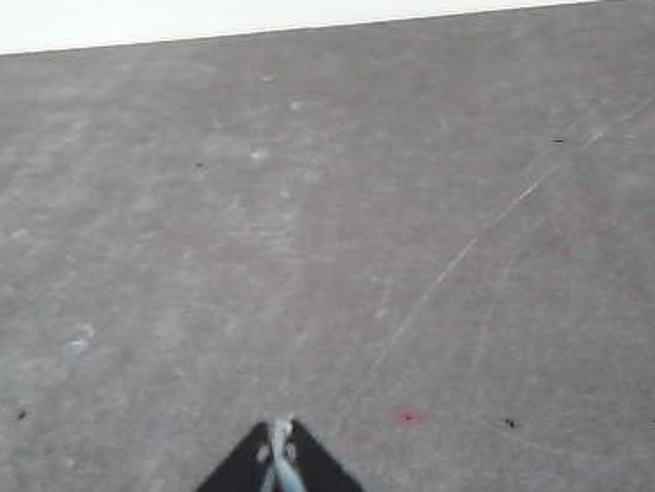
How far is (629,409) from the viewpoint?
0.974ft

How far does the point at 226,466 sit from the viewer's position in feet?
0.348

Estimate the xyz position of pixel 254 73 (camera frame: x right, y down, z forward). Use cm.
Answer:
(-6.0, -14.1, 66.2)

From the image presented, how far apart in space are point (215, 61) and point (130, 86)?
80mm

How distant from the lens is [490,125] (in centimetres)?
52.7

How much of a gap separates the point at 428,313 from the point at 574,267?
74mm

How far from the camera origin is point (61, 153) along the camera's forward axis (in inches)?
21.83

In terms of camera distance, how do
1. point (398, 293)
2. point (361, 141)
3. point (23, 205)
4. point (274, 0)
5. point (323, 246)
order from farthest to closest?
point (274, 0) > point (361, 141) > point (23, 205) > point (323, 246) > point (398, 293)

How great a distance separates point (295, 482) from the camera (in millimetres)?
104

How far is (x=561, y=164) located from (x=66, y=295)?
0.930ft

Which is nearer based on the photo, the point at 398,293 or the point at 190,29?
the point at 398,293

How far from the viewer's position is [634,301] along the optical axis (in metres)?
0.352

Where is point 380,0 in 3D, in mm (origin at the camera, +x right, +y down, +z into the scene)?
(48, -222, 746)

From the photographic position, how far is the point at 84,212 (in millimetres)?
475

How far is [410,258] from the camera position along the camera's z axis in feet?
1.302

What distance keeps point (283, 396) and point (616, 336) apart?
0.138 m

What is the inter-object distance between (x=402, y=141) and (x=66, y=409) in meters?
0.284

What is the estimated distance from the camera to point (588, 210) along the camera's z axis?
420 millimetres

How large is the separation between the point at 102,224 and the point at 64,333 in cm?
10.6

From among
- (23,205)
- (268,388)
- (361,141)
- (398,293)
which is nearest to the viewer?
(268,388)

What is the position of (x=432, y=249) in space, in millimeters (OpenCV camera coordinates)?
(52, 2, 403)

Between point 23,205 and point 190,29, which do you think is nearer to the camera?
point 23,205
